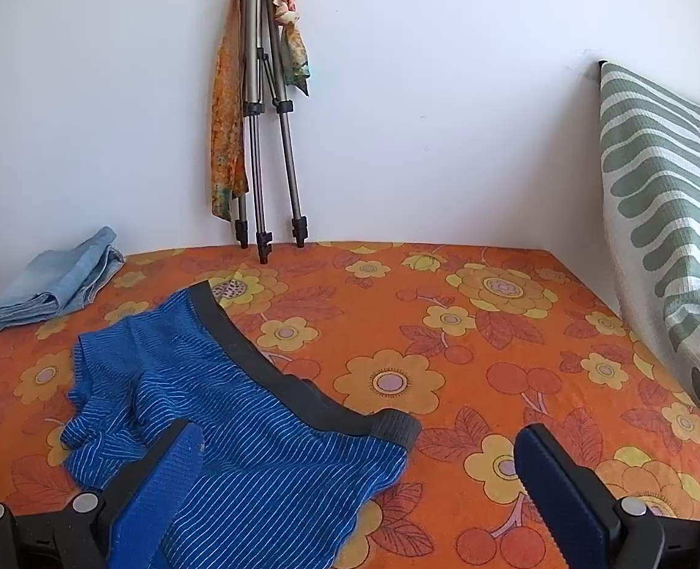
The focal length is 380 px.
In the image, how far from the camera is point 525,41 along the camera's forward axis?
20.46 inches

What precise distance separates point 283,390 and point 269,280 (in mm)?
265

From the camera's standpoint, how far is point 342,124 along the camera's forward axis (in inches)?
23.68

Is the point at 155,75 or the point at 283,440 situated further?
the point at 155,75

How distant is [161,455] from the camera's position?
0.261 ft

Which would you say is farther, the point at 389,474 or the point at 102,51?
the point at 102,51

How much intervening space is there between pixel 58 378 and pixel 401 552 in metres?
0.417

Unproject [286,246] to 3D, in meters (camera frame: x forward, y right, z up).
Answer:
(0.677, -0.115, 0.070)

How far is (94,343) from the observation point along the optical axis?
0.381 m

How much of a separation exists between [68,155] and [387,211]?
0.663 meters

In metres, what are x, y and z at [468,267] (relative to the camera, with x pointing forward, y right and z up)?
(0.604, 0.195, 0.029)

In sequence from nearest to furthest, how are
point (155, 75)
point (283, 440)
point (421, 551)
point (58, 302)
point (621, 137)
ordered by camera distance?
point (421, 551)
point (283, 440)
point (58, 302)
point (621, 137)
point (155, 75)

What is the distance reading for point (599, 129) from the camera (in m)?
0.584

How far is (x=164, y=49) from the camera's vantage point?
514 millimetres

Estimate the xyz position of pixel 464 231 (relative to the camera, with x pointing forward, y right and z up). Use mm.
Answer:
(690, 217, 103)

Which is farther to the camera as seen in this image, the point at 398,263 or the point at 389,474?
the point at 398,263

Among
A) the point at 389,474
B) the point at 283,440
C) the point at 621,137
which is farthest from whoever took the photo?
the point at 621,137

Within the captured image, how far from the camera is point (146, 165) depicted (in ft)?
2.001

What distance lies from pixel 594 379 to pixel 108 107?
87.8 centimetres

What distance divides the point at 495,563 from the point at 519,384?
200 millimetres

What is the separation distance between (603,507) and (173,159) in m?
0.727

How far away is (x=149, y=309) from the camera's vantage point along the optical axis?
0.479 meters

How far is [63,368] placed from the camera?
35.8 cm
